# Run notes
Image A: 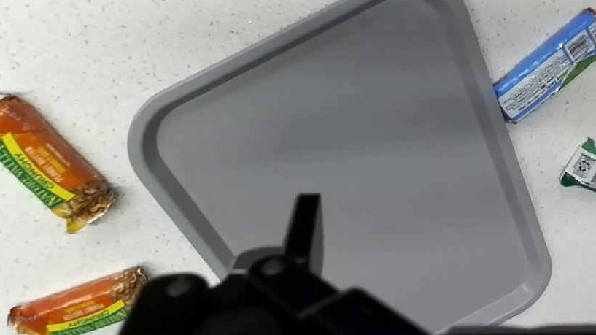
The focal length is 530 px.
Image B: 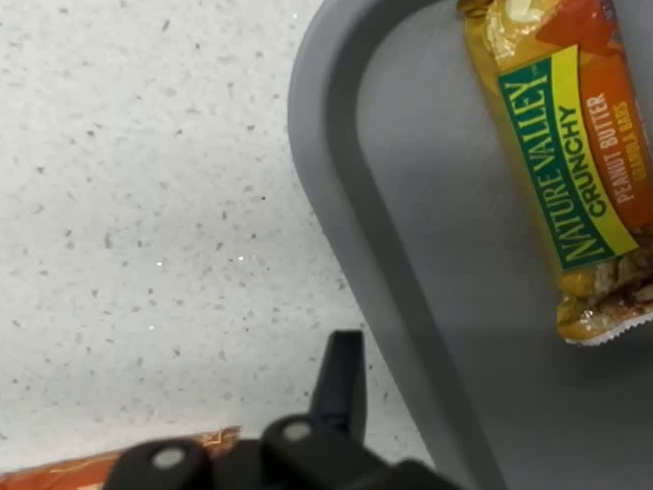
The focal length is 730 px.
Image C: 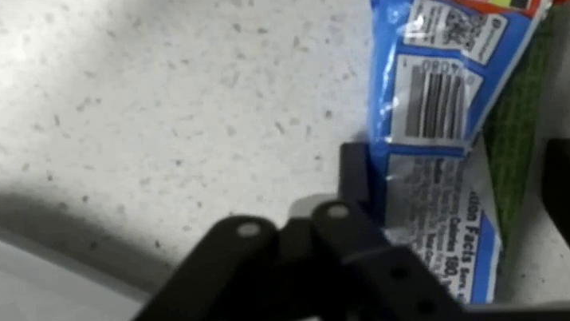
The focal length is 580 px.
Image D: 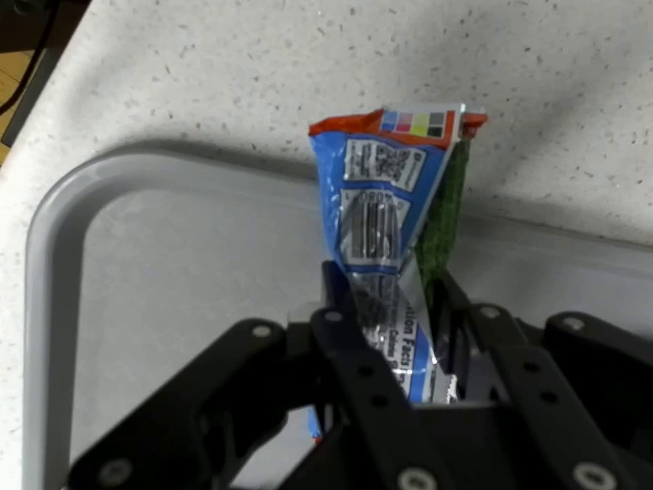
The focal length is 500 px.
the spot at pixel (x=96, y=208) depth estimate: 216 mm
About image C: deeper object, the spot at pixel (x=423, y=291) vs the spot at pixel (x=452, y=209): the spot at pixel (x=452, y=209)
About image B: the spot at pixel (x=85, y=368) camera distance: 279 mm
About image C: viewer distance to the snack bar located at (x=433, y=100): 143 mm
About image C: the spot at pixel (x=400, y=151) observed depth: 150 mm
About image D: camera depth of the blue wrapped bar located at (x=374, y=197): 146 mm
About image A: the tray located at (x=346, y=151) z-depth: 488 mm
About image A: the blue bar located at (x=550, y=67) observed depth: 456 mm
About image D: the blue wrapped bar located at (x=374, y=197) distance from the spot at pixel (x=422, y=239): 21 mm
